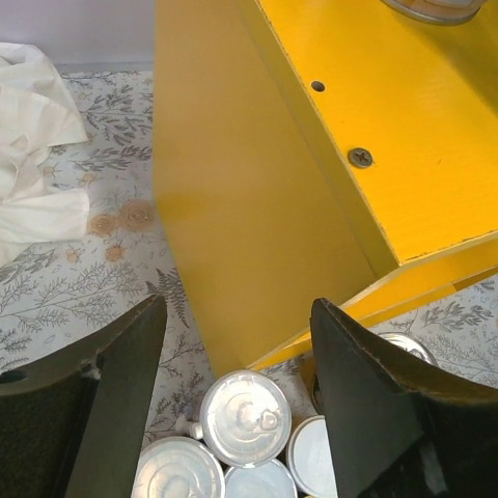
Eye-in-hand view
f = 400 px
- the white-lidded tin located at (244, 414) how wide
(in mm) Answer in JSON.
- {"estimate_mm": 66}
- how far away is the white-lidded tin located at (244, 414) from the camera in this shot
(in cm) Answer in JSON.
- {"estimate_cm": 28.8}
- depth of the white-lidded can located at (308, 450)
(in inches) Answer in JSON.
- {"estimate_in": 13.8}
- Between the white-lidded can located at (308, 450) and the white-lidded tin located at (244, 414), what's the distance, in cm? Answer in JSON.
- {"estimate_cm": 10.1}
